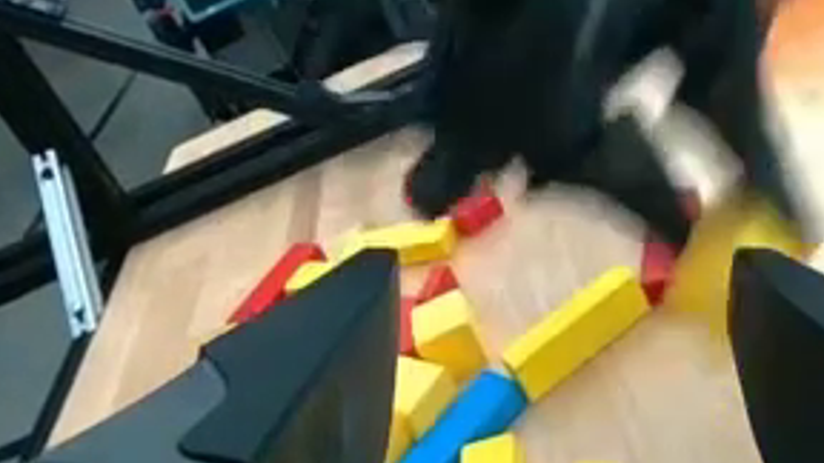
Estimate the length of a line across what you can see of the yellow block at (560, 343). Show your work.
Real span ≈ 7.7 cm
Edges: (515, 379), (639, 283)
Apparent span = sqrt((639 - 515)^2 + (379 - 283)^2) = 157 px
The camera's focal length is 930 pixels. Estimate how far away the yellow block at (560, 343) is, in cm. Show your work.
Distance = focal length * real span / apparent span = 930 * 7.7 / 157 = 45.6 cm
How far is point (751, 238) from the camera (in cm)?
31.3
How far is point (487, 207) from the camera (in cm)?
58.8
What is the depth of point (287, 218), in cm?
71.4
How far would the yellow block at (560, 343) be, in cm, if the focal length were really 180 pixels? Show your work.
Distance = focal length * real span / apparent span = 180 * 7.7 / 157 = 8.8 cm
